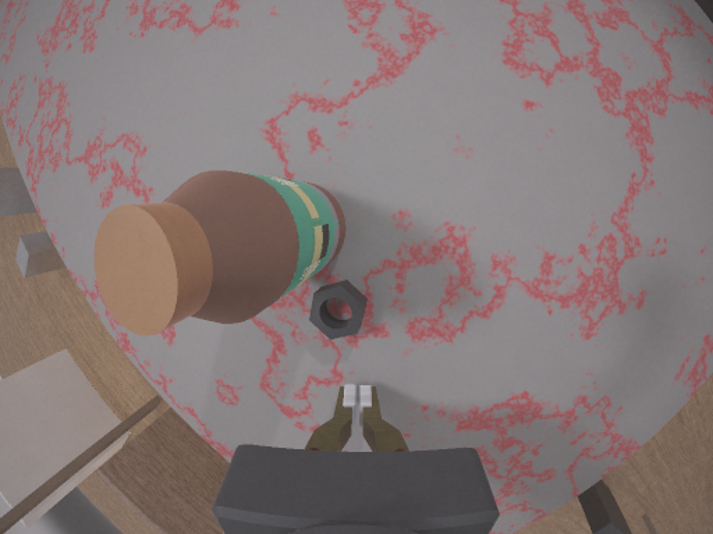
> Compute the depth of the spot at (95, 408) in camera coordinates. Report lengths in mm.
Around 1557 millimeters.
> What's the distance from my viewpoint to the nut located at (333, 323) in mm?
Around 172 millimeters.
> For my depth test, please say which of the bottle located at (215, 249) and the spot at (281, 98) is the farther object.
The spot at (281, 98).
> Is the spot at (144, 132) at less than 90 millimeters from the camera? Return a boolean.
False
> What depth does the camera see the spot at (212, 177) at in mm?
Around 87 millimeters.
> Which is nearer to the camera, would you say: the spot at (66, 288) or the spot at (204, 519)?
The spot at (204, 519).
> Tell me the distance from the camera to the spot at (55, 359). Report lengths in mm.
Around 1519 millimeters.
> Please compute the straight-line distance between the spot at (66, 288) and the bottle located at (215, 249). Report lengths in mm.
Around 2308 millimeters.
